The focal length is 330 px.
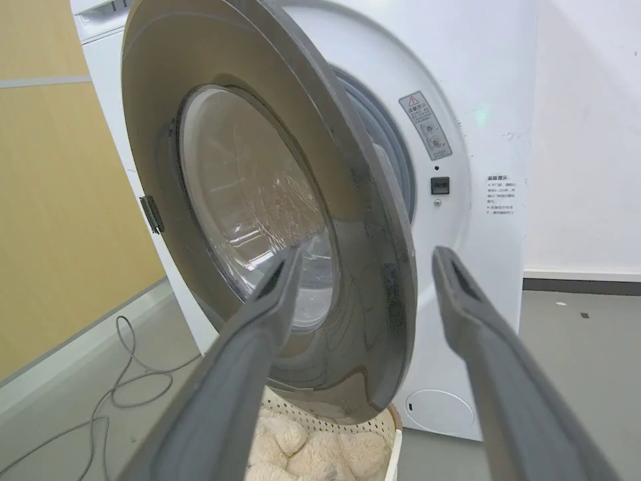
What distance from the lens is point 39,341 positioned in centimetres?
98.0

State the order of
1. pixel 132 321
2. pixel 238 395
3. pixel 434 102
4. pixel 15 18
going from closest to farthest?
1. pixel 238 395
2. pixel 434 102
3. pixel 15 18
4. pixel 132 321

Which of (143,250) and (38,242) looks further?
(143,250)

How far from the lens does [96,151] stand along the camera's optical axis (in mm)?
1077

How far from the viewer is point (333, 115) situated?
184 mm

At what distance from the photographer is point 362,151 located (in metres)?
0.184

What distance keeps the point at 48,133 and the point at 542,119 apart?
1306 mm

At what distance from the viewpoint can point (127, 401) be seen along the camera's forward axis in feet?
2.857

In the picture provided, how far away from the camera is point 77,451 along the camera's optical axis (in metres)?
0.754

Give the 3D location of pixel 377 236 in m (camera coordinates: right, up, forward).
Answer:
(0.036, 0.002, 0.203)

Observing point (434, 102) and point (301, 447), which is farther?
point (301, 447)

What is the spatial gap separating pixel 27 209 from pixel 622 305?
1621 mm

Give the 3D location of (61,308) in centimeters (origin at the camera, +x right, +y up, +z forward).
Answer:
(-75.4, -19.8, 102.4)

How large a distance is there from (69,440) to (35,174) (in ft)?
2.247

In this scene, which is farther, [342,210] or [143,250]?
[143,250]

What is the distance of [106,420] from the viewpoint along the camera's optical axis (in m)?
0.824

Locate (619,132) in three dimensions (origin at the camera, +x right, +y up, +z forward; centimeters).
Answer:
(68.9, 25.1, 65.9)

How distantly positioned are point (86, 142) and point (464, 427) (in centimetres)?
124.8

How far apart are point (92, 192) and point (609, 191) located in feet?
4.779

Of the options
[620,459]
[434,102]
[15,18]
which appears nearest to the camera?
[434,102]

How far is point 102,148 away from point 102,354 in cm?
64.4

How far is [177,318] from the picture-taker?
1.184 m

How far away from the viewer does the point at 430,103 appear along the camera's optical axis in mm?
358
